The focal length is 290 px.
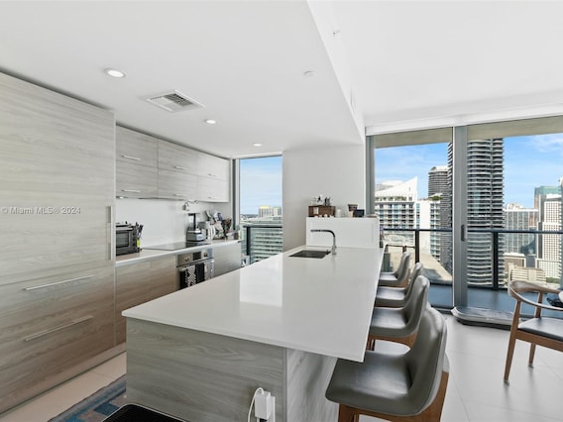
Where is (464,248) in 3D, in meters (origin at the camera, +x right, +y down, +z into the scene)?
(2.43, 0.49, 3.95)

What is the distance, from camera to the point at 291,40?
1571 mm

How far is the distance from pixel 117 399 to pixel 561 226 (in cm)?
496

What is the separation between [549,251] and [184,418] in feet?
14.7

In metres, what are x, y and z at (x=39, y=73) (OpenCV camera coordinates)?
(-1.68, -0.95, 1.94)

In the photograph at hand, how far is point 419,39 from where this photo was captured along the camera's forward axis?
7.58 ft

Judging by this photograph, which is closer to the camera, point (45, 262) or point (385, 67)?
point (45, 262)

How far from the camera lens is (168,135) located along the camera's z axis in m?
3.54

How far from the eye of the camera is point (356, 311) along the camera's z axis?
1399mm

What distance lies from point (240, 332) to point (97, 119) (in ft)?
7.63

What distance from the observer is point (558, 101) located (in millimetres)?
3452

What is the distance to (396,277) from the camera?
3002 millimetres

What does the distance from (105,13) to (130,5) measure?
15 cm

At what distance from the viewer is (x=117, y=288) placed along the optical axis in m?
2.60

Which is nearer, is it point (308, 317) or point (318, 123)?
point (308, 317)

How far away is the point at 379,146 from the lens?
14.2 feet

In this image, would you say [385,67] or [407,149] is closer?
[385,67]

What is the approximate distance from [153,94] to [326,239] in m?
2.78

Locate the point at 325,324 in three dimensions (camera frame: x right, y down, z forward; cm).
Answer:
(18, 48, 123)

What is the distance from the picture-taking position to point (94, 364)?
7.95ft

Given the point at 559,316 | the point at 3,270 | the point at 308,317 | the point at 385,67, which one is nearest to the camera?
the point at 308,317

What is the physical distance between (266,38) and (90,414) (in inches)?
101

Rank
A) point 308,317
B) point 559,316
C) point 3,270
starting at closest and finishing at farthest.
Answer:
1. point 308,317
2. point 3,270
3. point 559,316
